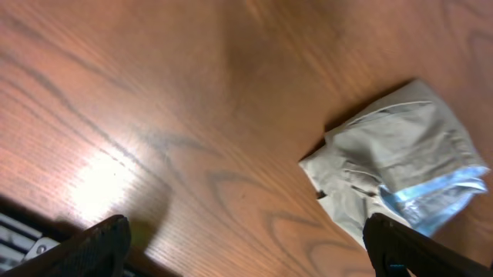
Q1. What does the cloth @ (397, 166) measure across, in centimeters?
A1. Somewhere near 21.6 centimeters.

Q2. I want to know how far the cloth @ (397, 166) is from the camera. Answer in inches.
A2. Somewhere near 13.1 inches.

